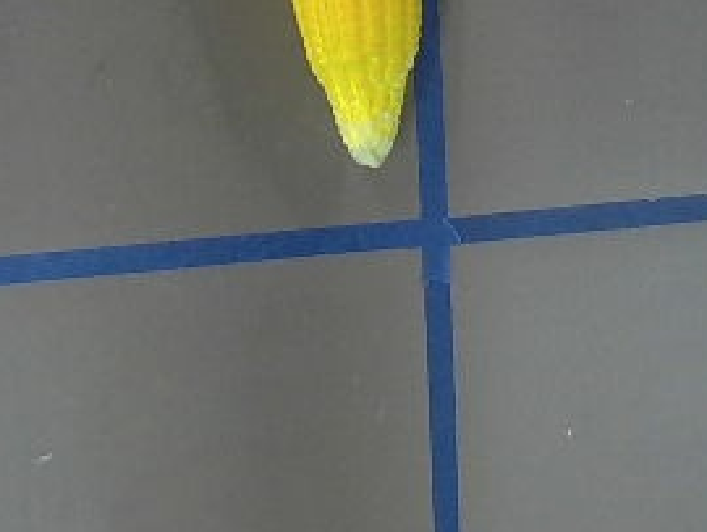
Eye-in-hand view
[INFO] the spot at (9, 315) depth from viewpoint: 412 mm
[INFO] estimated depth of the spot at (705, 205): 461 mm
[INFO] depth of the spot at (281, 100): 422 mm
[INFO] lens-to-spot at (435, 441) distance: 453 mm
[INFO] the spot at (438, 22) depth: 429 mm
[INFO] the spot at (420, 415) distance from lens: 450 mm
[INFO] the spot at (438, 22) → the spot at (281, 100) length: 61 mm
